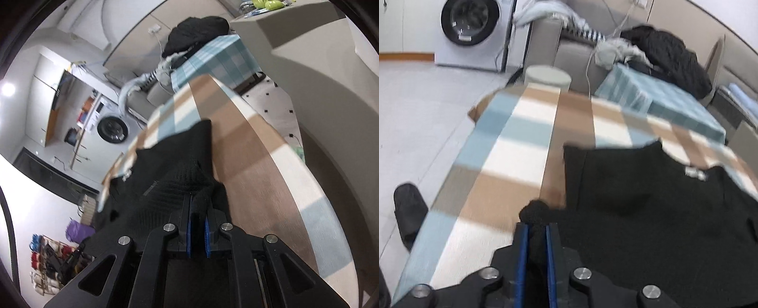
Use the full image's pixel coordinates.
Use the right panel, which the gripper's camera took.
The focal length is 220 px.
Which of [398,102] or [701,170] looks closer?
[701,170]

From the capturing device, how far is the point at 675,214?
0.825 ft

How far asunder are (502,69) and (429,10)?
0.899m

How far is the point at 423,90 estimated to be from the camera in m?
1.295

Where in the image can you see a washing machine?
(474, 27)

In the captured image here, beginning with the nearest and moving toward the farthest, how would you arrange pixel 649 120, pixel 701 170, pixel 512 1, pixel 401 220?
1. pixel 701 170
2. pixel 649 120
3. pixel 401 220
4. pixel 512 1

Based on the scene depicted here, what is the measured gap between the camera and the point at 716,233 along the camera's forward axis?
247mm

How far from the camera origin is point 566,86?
53.40 inches

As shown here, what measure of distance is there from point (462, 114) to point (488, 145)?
108.3 cm

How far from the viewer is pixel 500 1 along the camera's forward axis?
1.352 meters

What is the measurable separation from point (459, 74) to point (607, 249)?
1829mm

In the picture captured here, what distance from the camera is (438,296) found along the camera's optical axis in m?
0.057

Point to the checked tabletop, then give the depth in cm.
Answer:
(507, 147), 26.9 cm

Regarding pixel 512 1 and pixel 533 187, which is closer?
pixel 533 187

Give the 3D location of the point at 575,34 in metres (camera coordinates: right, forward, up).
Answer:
(0.078, 1.514, 0.900)

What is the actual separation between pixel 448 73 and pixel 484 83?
38.0cm

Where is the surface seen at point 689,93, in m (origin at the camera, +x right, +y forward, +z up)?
(0.977, 1.548, 0.486)

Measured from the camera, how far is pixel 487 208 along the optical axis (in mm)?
193

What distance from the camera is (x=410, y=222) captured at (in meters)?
0.566

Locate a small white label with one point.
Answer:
[697,173]
